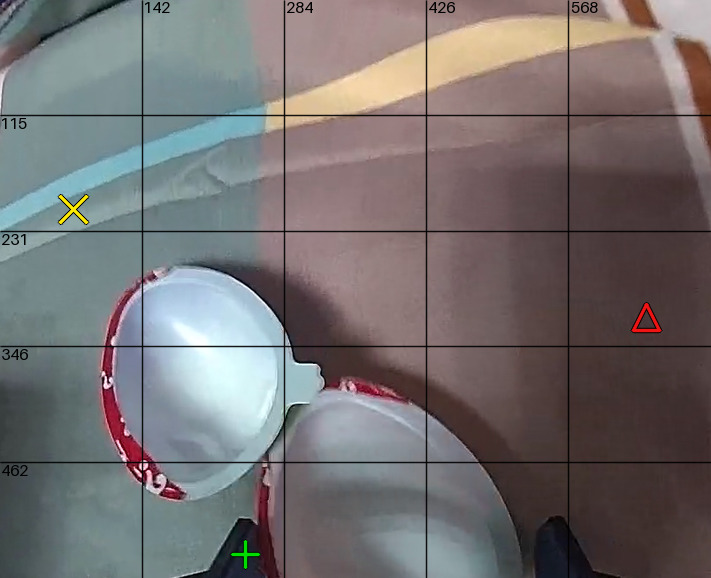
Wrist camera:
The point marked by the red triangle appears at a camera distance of 12.9 centimetres.
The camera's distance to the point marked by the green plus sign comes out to 9.9 centimetres.
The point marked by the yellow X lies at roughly 19.5 centimetres from the camera.
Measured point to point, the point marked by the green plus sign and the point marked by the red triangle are 11.4 centimetres apart.
